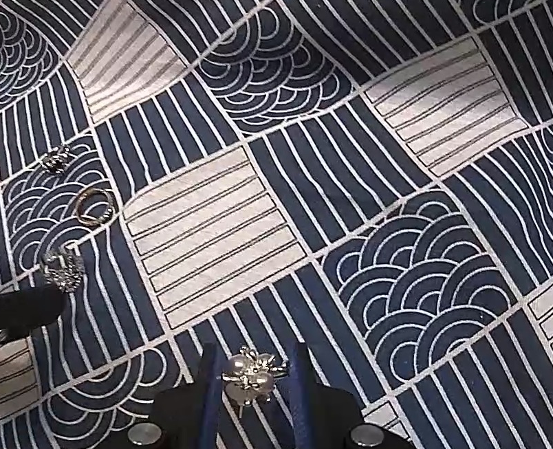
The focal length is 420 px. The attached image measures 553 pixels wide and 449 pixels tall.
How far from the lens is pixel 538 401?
0.481 ft

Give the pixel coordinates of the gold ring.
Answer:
(96, 205)

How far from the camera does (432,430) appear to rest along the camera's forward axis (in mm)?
159

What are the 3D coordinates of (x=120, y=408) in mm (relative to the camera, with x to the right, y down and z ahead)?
(-71, 84, 172)

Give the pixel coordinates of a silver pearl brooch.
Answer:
(252, 373)

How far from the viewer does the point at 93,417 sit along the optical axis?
0.557 feet

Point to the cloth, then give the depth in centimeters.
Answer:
(392, 64), 21.4 centimeters

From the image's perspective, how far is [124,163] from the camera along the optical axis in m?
0.230

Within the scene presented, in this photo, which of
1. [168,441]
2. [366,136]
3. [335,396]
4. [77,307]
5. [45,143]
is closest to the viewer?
[168,441]

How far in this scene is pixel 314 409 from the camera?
0.089 meters

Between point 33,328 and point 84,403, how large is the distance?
0.053 meters

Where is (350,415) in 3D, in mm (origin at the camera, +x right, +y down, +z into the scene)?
(17, 43, 88)

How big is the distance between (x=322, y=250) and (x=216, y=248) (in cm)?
5.1

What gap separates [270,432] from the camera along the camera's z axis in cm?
16.5

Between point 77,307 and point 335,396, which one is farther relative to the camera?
point 77,307

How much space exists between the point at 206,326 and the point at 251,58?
151 mm

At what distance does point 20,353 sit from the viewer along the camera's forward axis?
18.6cm

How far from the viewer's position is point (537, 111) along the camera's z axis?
8.08 inches

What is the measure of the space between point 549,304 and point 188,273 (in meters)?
0.170

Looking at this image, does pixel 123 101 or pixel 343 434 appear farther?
pixel 123 101
